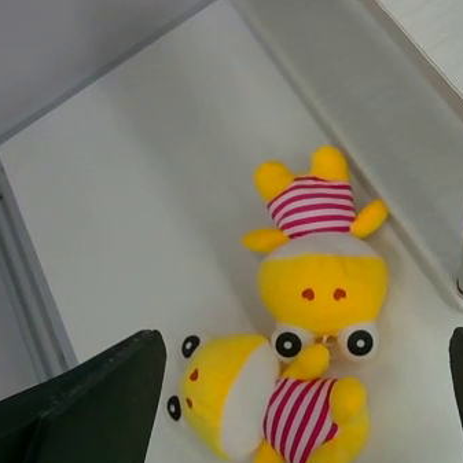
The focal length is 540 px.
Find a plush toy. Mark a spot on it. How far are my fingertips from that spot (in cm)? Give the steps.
Where the fingertips would meet: pixel (304, 343), depth ~ 14.9 cm
Plush toy: pixel (323, 280), depth ~ 47.1 cm
Ahead = object depth - fingertip depth = 47.1 - 14.9 = 32.2 cm
Right of the fingertips ~ 1.9 cm
Down from the fingertips ~ -1.3 cm
Distance = sqrt(ahead**2 + right**2 + down**2) = sqrt(32.2**2 + 1.9**2 + (-1.3)**2) = 32.3 cm
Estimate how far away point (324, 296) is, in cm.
47.0
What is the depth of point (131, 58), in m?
0.716
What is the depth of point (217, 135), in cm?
64.7
